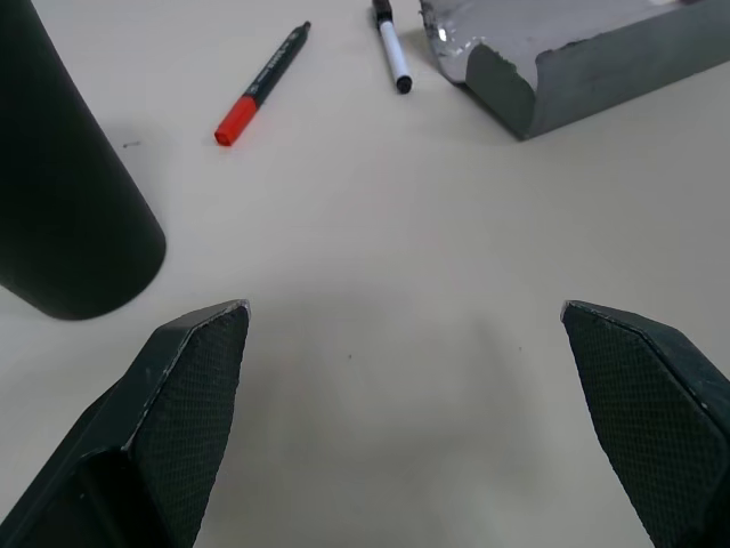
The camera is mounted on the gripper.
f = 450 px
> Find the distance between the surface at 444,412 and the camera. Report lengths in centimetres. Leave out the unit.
13.7
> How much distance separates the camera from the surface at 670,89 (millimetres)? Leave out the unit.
231
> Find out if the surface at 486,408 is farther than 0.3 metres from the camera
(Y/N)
N.
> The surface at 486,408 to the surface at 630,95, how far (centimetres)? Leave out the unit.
18.6
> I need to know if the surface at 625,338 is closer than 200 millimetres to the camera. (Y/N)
Y.
